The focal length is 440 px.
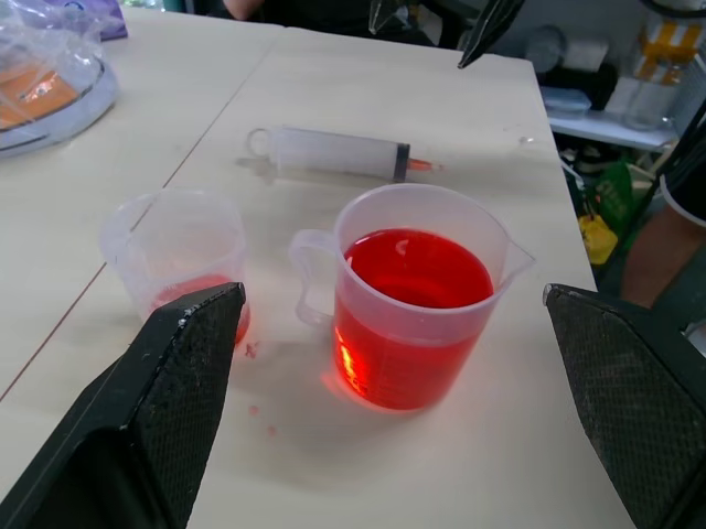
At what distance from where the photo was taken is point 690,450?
62 millimetres

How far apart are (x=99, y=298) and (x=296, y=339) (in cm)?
13.7

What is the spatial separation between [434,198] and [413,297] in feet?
0.202

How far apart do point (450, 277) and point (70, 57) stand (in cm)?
43.5

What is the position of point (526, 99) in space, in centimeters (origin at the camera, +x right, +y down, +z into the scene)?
(22.6, -22.0, 56.6)

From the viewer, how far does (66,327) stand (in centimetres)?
27.5

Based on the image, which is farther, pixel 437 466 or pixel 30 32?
pixel 30 32

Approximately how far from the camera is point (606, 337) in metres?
0.079

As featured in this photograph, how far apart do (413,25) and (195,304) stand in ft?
3.917

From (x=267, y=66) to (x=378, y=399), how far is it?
1.606 ft

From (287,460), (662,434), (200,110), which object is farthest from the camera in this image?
(200,110)

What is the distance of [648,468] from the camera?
0.219 ft

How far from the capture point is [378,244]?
0.255 m

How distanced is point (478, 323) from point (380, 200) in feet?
0.284

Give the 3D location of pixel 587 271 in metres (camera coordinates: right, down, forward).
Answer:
(0.188, 0.004, 0.348)

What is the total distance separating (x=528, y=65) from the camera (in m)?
0.649

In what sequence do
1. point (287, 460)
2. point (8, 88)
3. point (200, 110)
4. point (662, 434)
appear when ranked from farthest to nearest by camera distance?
point (200, 110)
point (8, 88)
point (287, 460)
point (662, 434)

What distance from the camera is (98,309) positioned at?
0.286 metres

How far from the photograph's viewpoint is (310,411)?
0.824 feet

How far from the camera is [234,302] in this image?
0.097m

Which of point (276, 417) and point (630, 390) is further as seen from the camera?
point (276, 417)

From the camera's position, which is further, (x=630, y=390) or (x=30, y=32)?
(x=30, y=32)

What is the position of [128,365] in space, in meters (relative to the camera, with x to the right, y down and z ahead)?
(-0.034, 0.015, 0.065)
